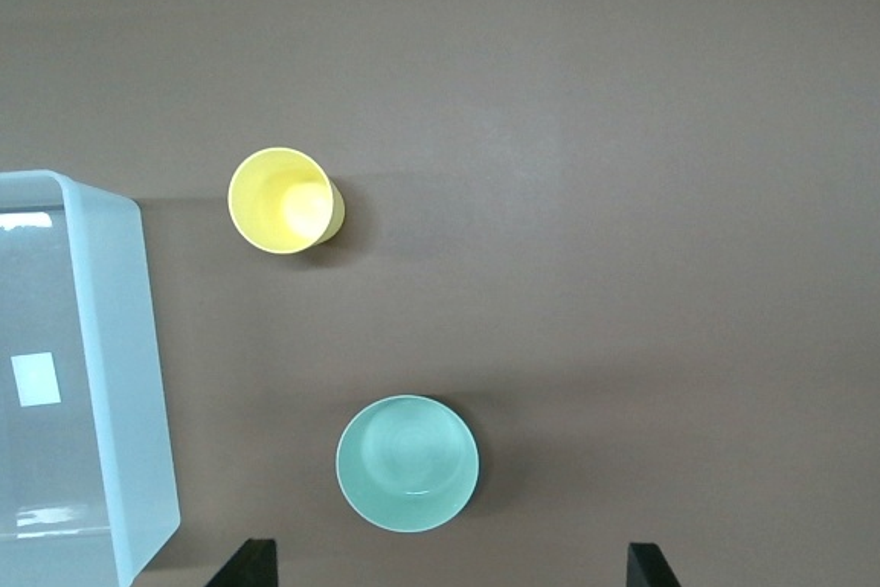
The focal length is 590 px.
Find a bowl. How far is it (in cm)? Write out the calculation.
Position in the image: (407, 452)
Edge pixels: (337, 463), (478, 463)
Size in the image = 478 - 337 = 141 px
Physical size ≈ 12.3 cm
Depth = focal length * physical size / size in the image = 590 * 12.3 / 141 = 51.5 cm
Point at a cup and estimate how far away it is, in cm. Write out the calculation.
Position in the image: (285, 206)
Edge pixels: (247, 239), (319, 167)
Size in the image = sqrt((319 - 247)^2 + (239 - 167)^2) = 102 px
Physical size ≈ 8.4 cm
Depth = focal length * physical size / size in the image = 590 * 8.4 / 102 = 48.6 cm
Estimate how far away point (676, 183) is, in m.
0.52
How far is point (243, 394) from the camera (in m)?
0.54
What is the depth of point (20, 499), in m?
0.55
